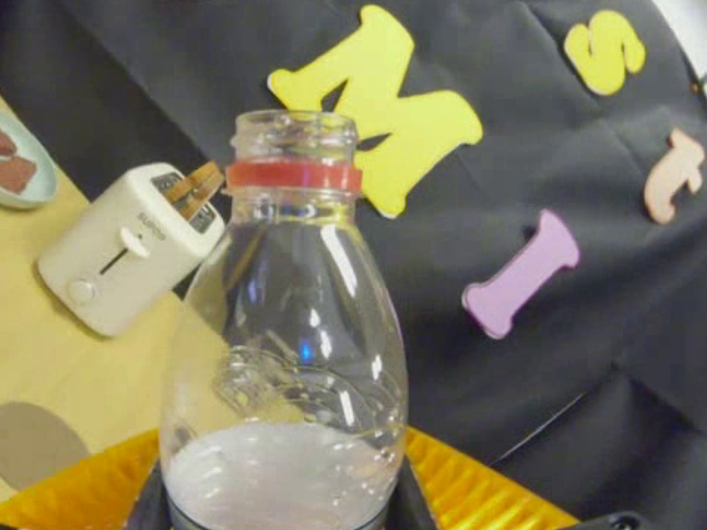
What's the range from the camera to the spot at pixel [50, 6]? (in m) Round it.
0.60
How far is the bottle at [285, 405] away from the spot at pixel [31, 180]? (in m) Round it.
0.61
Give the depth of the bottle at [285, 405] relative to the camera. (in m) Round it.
0.09
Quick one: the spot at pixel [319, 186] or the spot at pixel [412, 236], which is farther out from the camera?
spot at pixel [412, 236]
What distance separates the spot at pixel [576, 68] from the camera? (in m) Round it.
0.92
